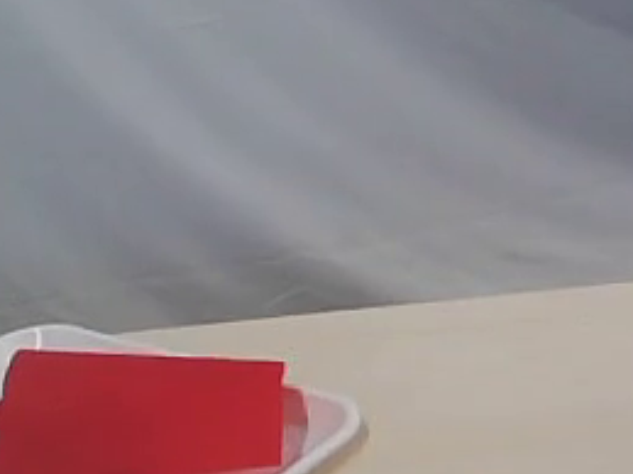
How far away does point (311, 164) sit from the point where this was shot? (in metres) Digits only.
1.26
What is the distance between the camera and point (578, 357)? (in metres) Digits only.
0.62
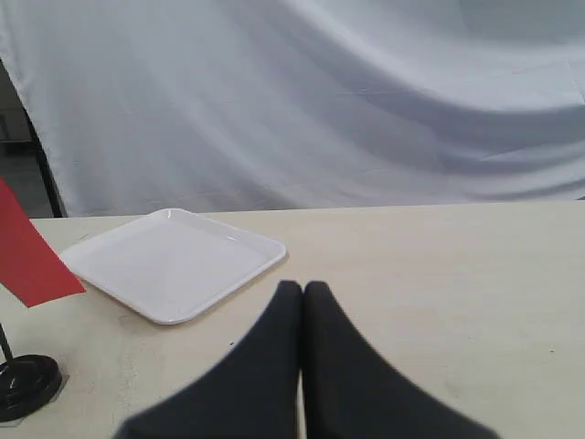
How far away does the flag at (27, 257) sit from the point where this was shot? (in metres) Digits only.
0.38
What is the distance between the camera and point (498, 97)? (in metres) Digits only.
1.18
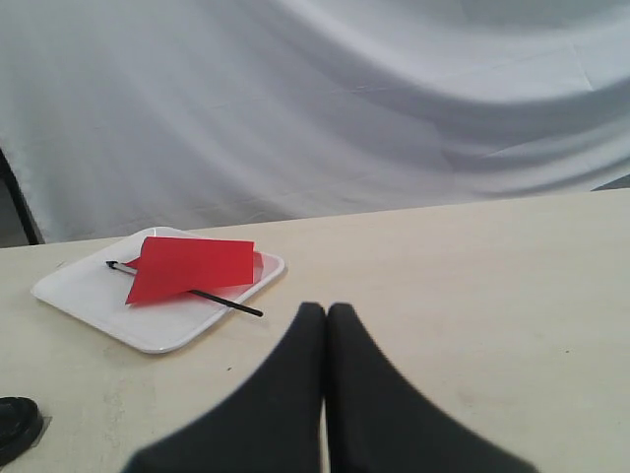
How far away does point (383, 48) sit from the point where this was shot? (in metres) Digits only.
1.14
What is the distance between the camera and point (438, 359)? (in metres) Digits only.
0.42
